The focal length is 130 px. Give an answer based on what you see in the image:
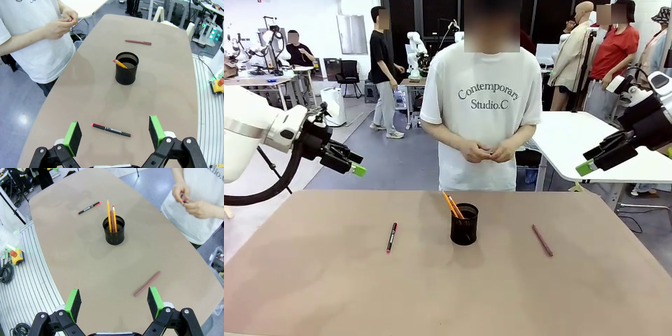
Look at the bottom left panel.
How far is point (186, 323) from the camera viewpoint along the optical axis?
0.243 ft

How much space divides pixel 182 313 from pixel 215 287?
0.543m

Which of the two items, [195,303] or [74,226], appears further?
[74,226]

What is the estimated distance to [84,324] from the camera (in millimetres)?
419

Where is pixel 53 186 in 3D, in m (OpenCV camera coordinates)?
(-0.424, -0.496, 0.756)

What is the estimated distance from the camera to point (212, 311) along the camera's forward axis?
385 millimetres

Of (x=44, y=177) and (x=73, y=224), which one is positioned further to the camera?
(x=44, y=177)

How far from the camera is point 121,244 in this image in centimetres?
53.7

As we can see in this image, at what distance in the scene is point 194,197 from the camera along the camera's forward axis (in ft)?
1.556

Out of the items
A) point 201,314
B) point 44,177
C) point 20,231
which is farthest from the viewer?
point 44,177

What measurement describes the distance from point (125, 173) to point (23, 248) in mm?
2412

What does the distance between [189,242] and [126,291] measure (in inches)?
14.58

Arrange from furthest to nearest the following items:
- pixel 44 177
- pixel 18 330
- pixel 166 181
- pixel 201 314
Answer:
pixel 166 181
pixel 44 177
pixel 18 330
pixel 201 314

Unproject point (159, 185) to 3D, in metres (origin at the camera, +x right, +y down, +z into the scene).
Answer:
(0.911, -1.324, 2.056)

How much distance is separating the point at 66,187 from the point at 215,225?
3.072 feet

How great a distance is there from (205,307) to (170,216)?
52.1cm

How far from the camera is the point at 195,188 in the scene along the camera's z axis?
44.0cm

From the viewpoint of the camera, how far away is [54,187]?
74.6 centimetres

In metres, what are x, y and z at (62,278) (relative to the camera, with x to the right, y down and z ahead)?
(-0.204, 0.097, 0.494)

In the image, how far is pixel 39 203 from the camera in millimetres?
692

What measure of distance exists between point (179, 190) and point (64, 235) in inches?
21.78

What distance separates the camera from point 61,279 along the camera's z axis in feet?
1.617

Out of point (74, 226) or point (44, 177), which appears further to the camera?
point (44, 177)
